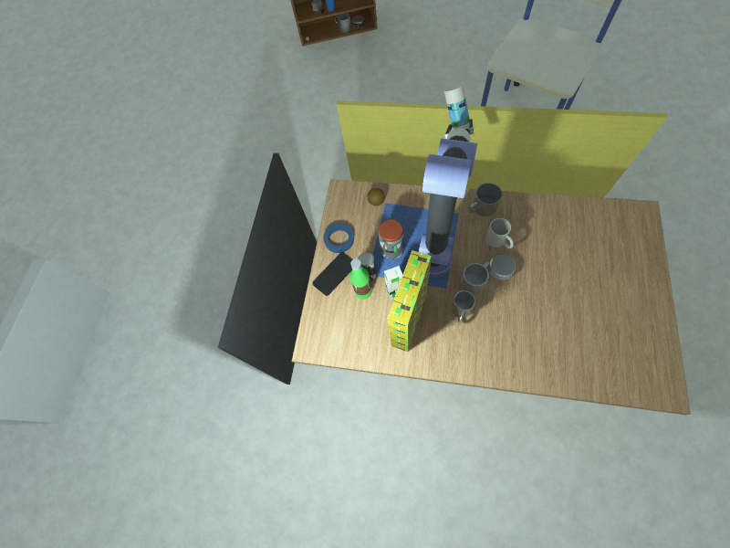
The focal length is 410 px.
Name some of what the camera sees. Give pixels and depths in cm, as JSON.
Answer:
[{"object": "box", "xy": [392, 281], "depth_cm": 123.1}, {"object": "ball", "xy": [376, 196], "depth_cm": 147.7}, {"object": "mug", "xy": [487, 196], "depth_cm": 149.9}]

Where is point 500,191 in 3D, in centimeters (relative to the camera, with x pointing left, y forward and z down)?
(-47.5, 142.2, -28.9)

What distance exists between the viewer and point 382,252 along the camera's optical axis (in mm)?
1416

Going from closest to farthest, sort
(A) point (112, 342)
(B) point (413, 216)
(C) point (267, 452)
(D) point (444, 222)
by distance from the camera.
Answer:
(D) point (444, 222) < (B) point (413, 216) < (C) point (267, 452) < (A) point (112, 342)

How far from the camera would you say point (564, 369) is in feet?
4.069

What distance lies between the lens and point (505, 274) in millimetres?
1341

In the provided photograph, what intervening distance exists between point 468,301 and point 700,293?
4.543 ft

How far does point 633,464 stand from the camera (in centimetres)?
168.0

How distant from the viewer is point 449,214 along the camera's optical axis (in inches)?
42.50

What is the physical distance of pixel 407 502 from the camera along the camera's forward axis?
1701 millimetres

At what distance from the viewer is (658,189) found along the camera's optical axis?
2.165 meters

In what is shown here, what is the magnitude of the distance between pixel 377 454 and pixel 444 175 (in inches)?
52.44

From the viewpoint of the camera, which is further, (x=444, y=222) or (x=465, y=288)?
(x=465, y=288)

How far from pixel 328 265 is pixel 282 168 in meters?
0.439

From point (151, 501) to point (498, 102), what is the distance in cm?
280.7

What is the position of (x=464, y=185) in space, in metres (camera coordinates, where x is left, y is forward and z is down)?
(-0.231, 0.936, -0.203)

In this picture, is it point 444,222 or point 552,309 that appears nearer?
point 444,222

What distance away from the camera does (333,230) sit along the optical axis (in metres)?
1.493
